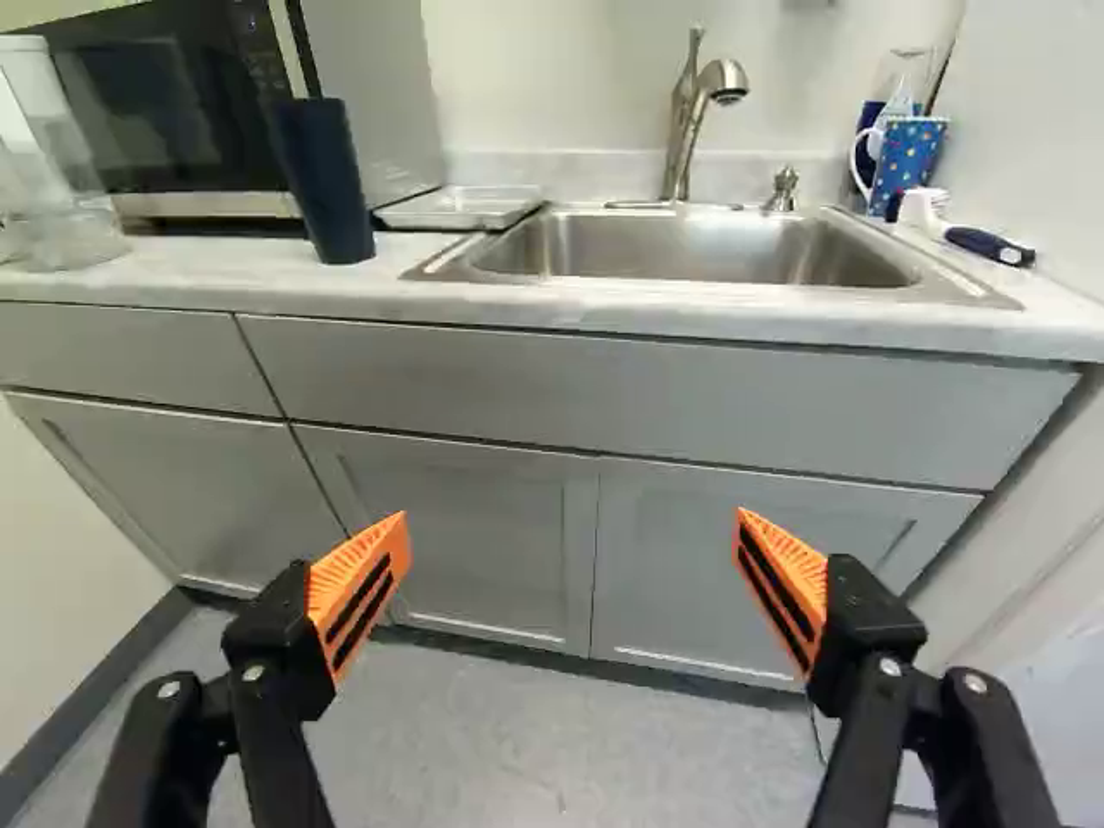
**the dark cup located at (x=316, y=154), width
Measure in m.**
Around 0.077 metres

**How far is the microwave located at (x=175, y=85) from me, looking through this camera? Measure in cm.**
Around 52.1 centimetres

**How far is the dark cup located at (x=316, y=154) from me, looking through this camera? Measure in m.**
Around 0.441 metres

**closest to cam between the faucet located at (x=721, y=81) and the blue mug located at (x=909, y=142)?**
The faucet

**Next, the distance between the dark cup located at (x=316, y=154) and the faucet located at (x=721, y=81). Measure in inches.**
Around 20.1 inches

